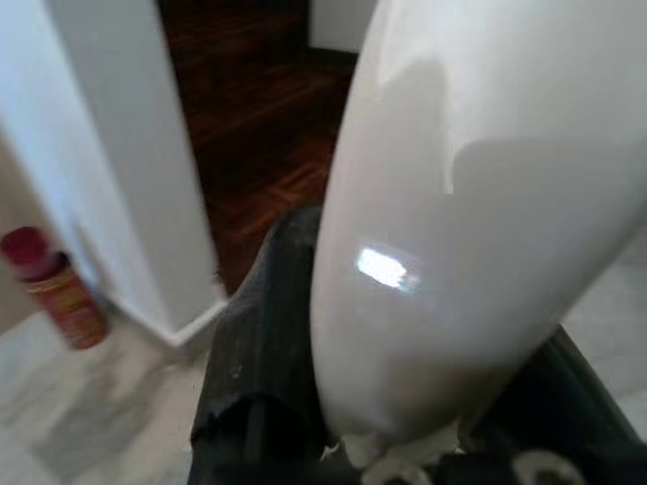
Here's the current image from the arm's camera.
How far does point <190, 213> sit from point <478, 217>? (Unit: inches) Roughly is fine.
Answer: Approx. 30 inches
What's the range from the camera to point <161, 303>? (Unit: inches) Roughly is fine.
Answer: Approx. 32 inches
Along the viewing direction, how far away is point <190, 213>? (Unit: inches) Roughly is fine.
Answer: Approx. 31 inches
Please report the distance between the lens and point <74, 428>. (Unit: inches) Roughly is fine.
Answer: Approx. 33 inches
